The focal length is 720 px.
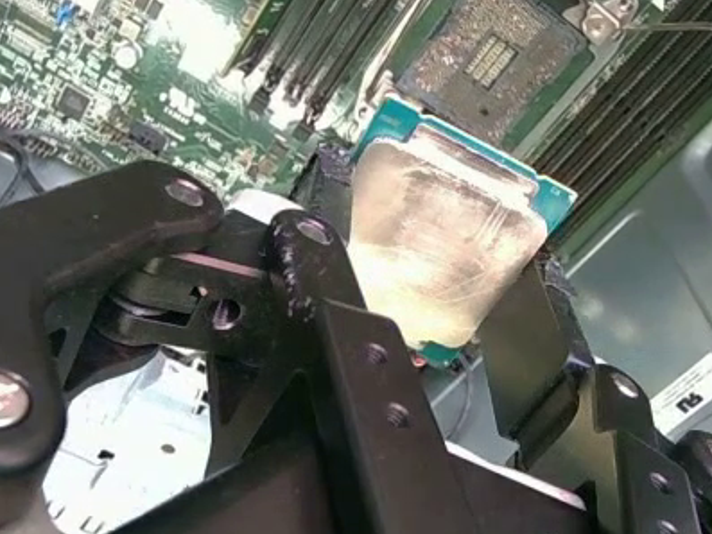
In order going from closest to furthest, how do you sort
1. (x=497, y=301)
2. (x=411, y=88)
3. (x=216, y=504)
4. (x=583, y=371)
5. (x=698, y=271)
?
(x=216, y=504)
(x=583, y=371)
(x=497, y=301)
(x=698, y=271)
(x=411, y=88)

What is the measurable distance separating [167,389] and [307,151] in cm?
11.5

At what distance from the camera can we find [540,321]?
13.6cm

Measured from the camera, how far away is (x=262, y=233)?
0.390ft

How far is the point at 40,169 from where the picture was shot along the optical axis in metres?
0.33

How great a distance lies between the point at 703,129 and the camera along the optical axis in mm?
293

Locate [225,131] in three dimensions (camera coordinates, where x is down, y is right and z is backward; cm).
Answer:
(-5.8, -5.5, -30.7)

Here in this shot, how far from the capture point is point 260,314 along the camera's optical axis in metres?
0.11

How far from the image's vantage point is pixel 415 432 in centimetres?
7.8

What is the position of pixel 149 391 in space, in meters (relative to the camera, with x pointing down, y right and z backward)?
(0.049, -0.081, -0.282)

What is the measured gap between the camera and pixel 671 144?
296 mm

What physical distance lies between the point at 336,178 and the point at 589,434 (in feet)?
0.22

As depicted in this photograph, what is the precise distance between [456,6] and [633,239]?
0.401ft

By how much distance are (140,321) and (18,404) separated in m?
0.04

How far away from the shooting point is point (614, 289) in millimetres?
295

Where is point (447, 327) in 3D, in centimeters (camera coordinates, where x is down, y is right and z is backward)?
(1.3, 2.0, -15.6)

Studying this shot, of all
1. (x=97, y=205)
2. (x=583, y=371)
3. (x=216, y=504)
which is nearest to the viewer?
(x=216, y=504)

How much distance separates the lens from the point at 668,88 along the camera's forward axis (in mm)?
283

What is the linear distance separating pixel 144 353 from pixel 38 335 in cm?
3.9

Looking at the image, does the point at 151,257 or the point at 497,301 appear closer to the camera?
the point at 151,257

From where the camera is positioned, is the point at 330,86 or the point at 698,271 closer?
the point at 698,271

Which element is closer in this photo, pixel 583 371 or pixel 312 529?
pixel 312 529

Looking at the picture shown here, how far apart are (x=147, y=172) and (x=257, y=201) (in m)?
0.03
